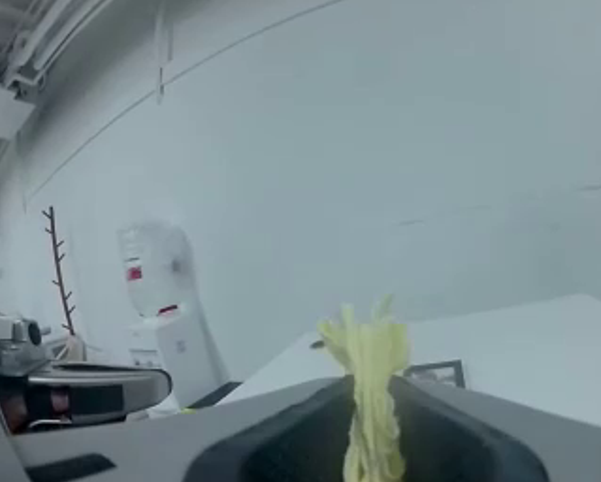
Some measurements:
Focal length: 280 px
I need to know which of the spot at 406,55 and the spot at 524,238 is farther from the camera. Tell me briefly.

That would be the spot at 406,55.

I need to know which of the spot at 259,40 and the spot at 370,61 is farther from the camera. Tell me briefly.

That would be the spot at 259,40.

I need to know which of the spot at 545,394 and the spot at 477,443 is farther from the camera. Tell me briefly.

That would be the spot at 545,394.

The spot at 406,55 from the spot at 370,61, distance? A rough figure will do. Tell me briefly.

I get 15 cm.

Find the distance between the spot at 477,443 and the spot at 524,238. A rough figure will do. Tell me briefly.

It comes to 106 cm.

Find the depth of the spot at 253,371. A rough figure will do. Tell me briefly.

Looks like 138 cm.

